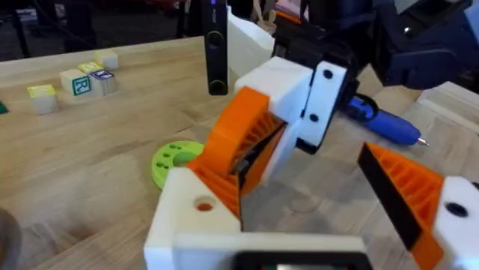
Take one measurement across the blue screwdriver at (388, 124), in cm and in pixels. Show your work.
Real size ≈ 4.4 cm
Edges: (383, 136), (393, 115)
Size in the image = √((393 − 383)² + (136 − 115)²) = 23 px
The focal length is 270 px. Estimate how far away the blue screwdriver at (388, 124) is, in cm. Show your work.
Depth = focal length × real size / size in the image = 270 × 4.4 / 23 = 51.7 cm
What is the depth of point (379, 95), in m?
0.698
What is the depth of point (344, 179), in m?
0.416
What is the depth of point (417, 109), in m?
0.683
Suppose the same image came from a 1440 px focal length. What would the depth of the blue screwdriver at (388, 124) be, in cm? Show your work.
Depth = focal length × real size / size in the image = 1440 × 4.4 / 23 = 275.5 cm
